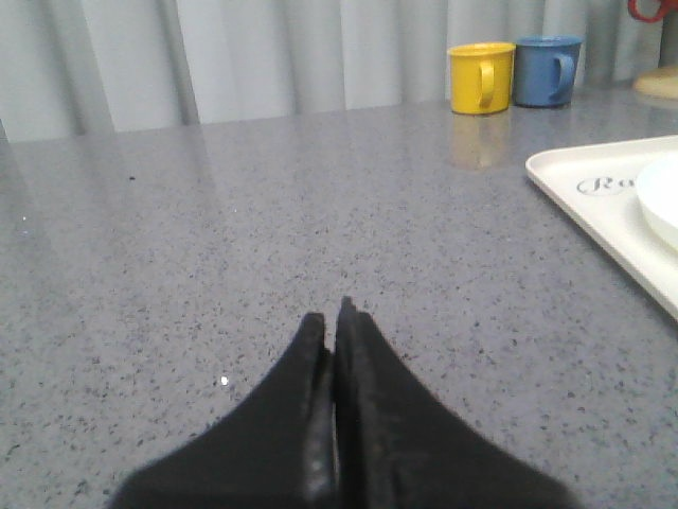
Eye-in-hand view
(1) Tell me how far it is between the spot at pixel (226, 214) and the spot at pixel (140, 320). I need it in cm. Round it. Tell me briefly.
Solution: Just about 14 centimetres.
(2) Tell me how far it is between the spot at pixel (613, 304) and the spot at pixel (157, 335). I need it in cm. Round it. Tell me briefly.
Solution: Just about 23 centimetres.
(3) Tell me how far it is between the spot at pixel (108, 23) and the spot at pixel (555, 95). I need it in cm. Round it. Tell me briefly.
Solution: Just about 54 centimetres.
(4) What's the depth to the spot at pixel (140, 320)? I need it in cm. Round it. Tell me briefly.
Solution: It's roughly 28 centimetres from the lens.
